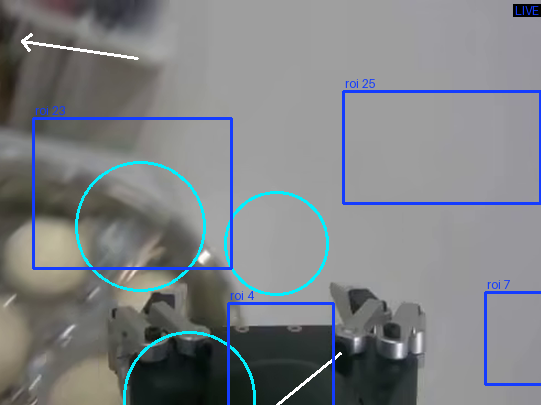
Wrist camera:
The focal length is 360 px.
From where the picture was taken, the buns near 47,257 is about 0.323 m away.
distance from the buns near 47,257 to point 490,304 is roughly 0.468 m
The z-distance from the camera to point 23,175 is 0.333 m.
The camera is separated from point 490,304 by 0.420 m.
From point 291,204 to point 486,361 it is 0.341 m.
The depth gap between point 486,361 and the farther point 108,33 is 0.432 m.
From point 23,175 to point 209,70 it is 0.543 m.
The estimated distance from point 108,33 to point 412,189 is 0.780 m.
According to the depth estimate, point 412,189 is 0.493 m from the camera.
